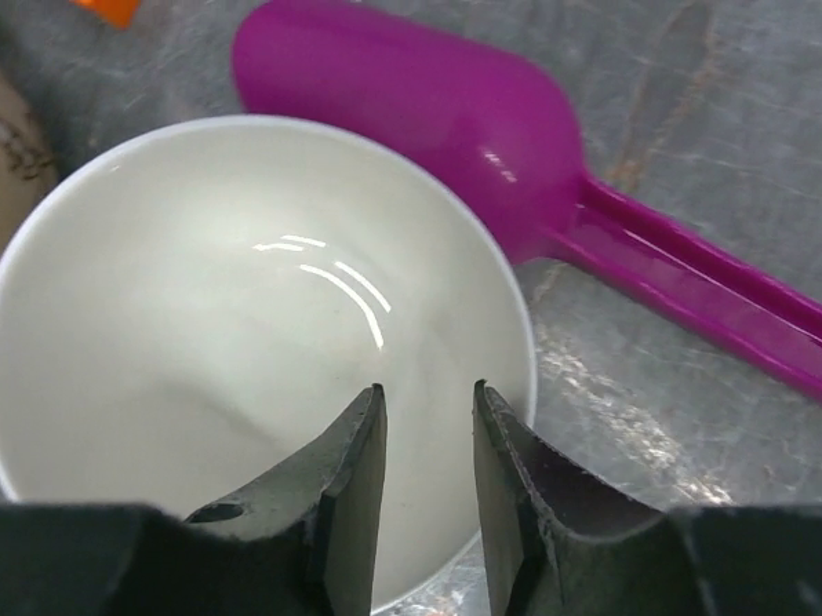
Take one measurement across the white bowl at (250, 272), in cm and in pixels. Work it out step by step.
True size ≈ 12.9 cm
Opposite edges: (2, 263), (530, 417)
Apparent size = √((530 − 2)² + (417 − 263)²) = 550 px
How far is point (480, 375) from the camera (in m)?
0.163
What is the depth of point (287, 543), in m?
0.054
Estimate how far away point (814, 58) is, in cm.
18.2
